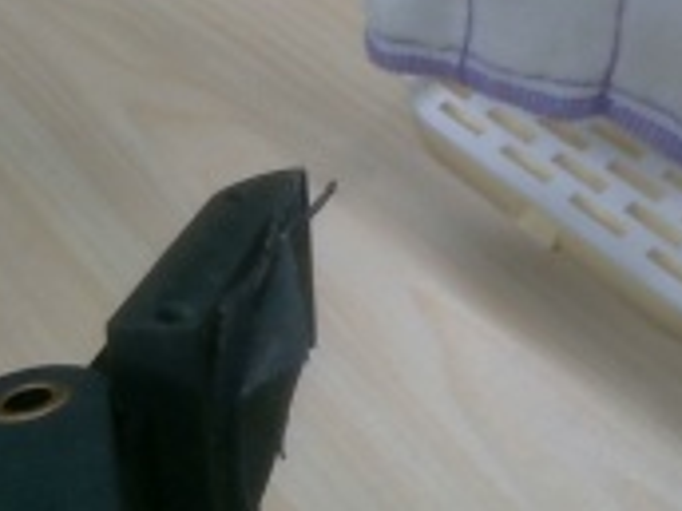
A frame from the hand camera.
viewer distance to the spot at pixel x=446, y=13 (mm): 221
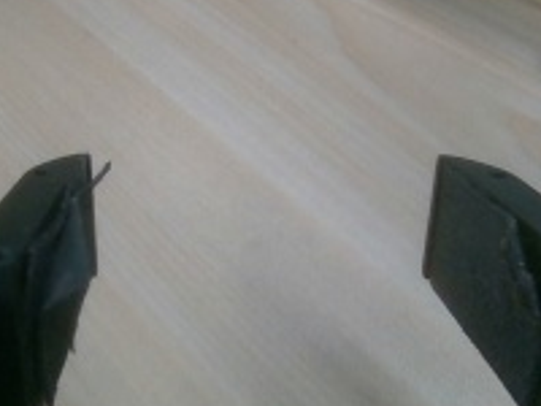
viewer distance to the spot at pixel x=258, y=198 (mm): 179
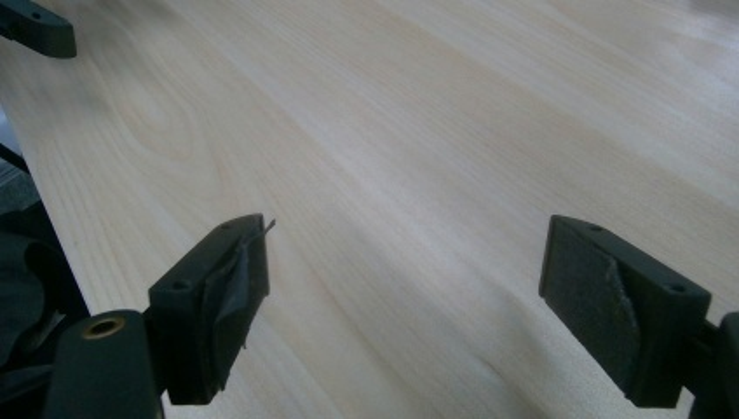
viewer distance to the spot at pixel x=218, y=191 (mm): 162
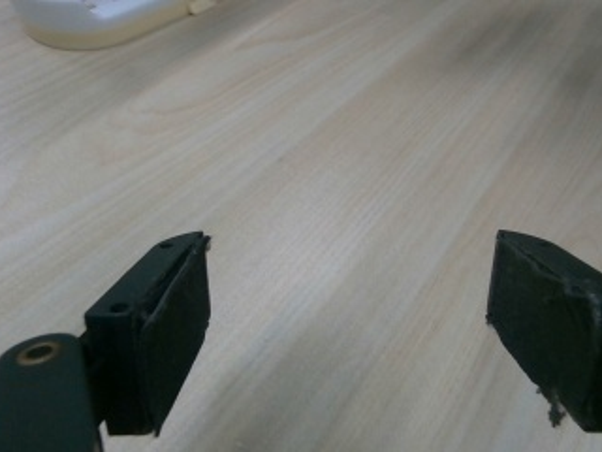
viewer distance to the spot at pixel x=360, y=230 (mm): 163
